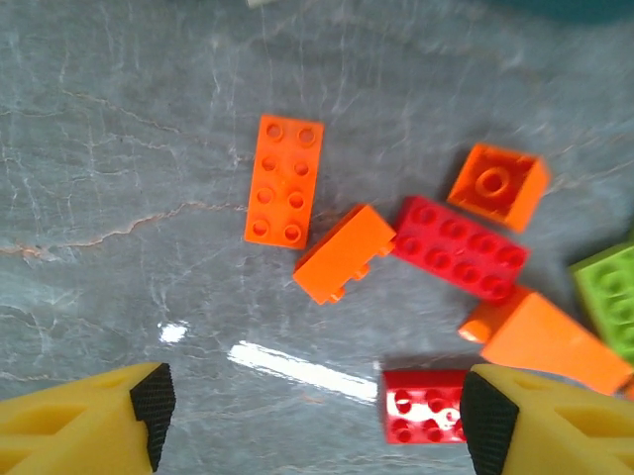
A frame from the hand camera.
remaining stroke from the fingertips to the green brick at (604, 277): 10.3 cm
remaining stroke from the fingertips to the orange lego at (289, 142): 12.4 cm
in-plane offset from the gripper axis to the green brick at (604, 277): right: 14.8 cm and down: 3.3 cm
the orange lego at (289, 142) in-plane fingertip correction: left: 1.4 cm and up: 3.1 cm
